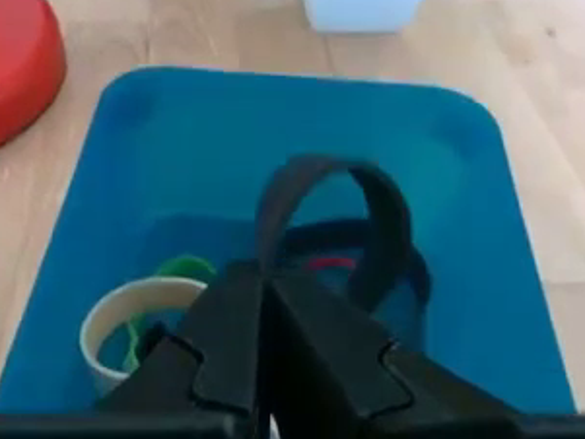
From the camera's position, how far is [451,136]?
221mm

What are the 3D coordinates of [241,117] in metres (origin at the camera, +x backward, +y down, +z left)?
(-0.223, -0.036, 0.019)

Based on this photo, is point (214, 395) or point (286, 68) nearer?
point (214, 395)

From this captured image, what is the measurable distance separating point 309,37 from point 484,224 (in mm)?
179

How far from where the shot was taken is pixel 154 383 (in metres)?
0.06

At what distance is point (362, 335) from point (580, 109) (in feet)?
0.93

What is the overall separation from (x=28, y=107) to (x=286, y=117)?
0.13 m

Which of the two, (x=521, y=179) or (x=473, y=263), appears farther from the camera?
(x=521, y=179)

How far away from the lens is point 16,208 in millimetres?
248

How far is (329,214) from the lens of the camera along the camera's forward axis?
256mm

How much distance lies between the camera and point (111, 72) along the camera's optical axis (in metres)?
0.31

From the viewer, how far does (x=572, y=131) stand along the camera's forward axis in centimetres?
31.3

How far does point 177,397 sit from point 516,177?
0.25 m

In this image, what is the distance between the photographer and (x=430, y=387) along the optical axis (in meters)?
0.07

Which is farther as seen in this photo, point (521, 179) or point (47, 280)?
point (521, 179)

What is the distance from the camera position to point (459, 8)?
37.6cm

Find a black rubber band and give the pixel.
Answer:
[341,212]

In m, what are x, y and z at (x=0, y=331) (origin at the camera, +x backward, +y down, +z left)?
(-0.213, 0.040, 0.104)
